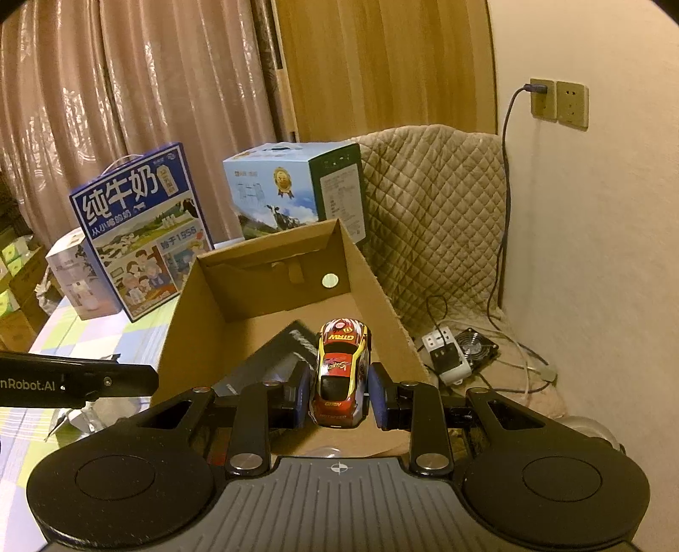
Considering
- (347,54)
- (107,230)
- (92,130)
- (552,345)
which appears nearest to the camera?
(107,230)

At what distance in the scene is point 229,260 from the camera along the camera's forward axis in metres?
0.432

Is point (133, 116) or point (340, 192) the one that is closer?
point (340, 192)

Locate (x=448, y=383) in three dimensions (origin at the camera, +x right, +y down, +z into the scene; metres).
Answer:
(0.260, 0.208, 0.702)

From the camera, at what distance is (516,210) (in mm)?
708

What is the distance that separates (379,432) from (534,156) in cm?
66.7

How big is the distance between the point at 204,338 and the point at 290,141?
49.23 inches

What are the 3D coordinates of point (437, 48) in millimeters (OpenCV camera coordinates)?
(230, -570, 545)

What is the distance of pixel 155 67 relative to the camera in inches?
40.46

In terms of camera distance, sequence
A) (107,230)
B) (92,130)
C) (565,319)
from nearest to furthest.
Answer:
(107,230) < (565,319) < (92,130)

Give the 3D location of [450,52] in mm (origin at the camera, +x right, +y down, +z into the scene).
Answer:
(264, -571, 552)

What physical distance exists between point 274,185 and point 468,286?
583 mm

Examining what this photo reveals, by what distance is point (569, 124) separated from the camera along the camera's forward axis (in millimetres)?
432

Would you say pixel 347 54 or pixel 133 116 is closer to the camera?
pixel 347 54

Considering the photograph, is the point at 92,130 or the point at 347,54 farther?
the point at 92,130

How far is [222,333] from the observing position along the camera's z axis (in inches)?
17.83

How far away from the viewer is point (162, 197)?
1.629 feet

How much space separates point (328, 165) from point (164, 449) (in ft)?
1.630

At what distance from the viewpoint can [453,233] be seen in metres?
0.752

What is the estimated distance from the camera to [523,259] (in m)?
0.728

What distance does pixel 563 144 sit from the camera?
1.544ft

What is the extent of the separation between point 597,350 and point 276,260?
65.3 cm

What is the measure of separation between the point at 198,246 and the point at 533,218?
0.755 m
